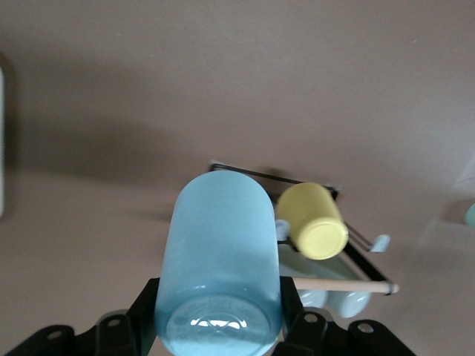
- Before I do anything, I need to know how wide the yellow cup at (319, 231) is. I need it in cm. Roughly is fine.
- About 7 cm.
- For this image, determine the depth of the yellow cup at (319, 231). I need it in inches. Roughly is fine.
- Around 14 in.
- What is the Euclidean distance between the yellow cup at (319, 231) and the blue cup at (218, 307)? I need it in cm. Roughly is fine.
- Just about 25 cm.
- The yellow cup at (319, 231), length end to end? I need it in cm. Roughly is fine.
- Maybe 11 cm.
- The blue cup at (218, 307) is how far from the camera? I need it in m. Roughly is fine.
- Its depth is about 0.12 m.
